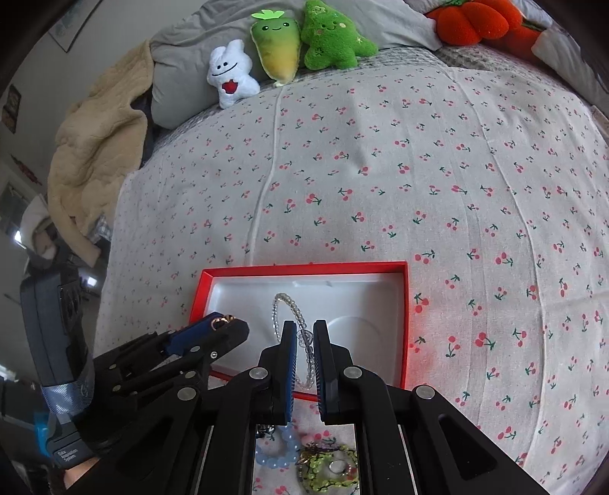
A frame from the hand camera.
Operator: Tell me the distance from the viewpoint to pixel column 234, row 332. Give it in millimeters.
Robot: 160 millimeters, roughly.
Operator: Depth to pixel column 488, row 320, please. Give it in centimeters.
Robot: It's 14.5 centimeters away.
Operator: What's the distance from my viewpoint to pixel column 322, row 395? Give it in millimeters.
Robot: Roughly 71 millimeters.
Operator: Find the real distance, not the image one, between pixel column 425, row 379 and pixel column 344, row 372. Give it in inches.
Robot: Estimated: 4.6 inches.
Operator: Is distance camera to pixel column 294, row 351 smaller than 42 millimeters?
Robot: no
